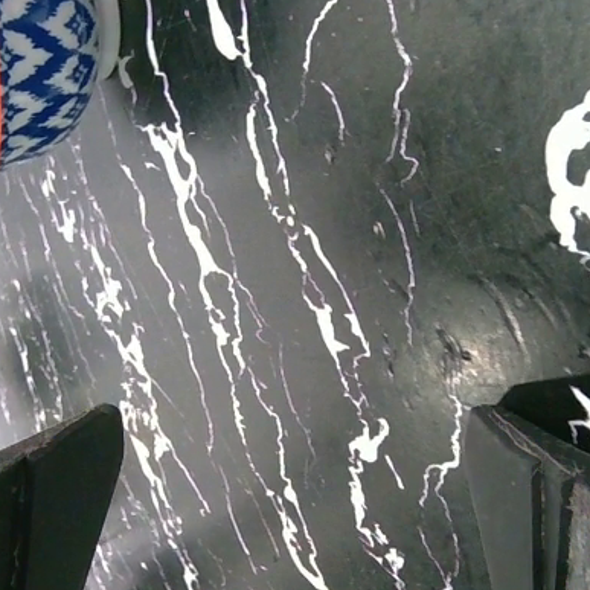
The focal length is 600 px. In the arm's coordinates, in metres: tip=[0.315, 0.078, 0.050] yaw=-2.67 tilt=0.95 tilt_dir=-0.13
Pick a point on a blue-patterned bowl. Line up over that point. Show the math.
Blue-patterned bowl: at (11, 52)
Going straight down, the gripper lands at: (392, 372)
Offset right in the image ~ -0.108 m
Offset up in the image ~ 0.084 m
Image right, in the arm's axes = (cos(yaw), sin(yaw)) = (cos(-2.67), sin(-2.67)) = (-0.891, -0.454)
Image up, in the arm's axes = (-sin(yaw), cos(yaw)) = (0.454, -0.891)
Move = offset right * image right + offset up * image up = -0.108 * (-0.891, -0.454) + 0.084 * (0.454, -0.891) = (0.134, -0.026) m
Target = tip + move = (0.315, 0.078) + (0.134, -0.026) = (0.449, 0.052) m
Length of the move = sqrt(0.134**2 + (-0.026)**2) = 0.136 m
Lined up before the move (within 0.02 m)? 0.136 >= 0.02, so no
